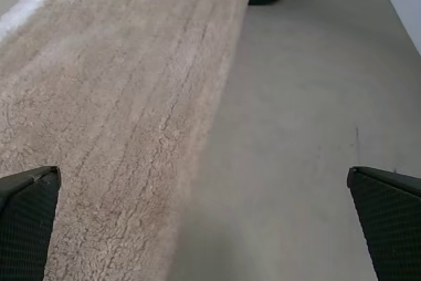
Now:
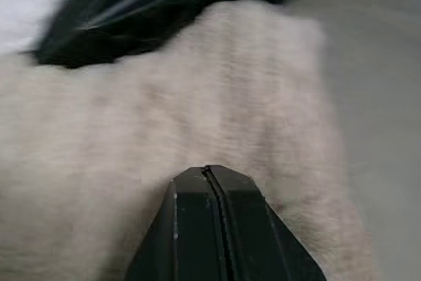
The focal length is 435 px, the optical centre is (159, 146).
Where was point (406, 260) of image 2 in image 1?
[287, 151]
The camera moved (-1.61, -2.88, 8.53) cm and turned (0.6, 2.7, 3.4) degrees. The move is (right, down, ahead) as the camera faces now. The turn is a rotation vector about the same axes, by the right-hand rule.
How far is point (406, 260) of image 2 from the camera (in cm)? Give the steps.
Match in image 1: (287, 151)
Lens distortion: small
With the camera's turn undone = (287, 151) rotated by (-0.6, -2.7, -3.4) degrees = (265, 149)
Disparity in x = 265 − 406 = -141 px
Pixels from centre = 265 − 159 = 106 px
Depth = (focal length × move right − pixels from centre × move ahead) ÷ disparity = (435 × (-1.61) − 106 × 8.53) ÷ (-141) = (-700.35 − 904.18) ÷ (-141) = -1604.53 ÷ (-141) = 11.4 cm
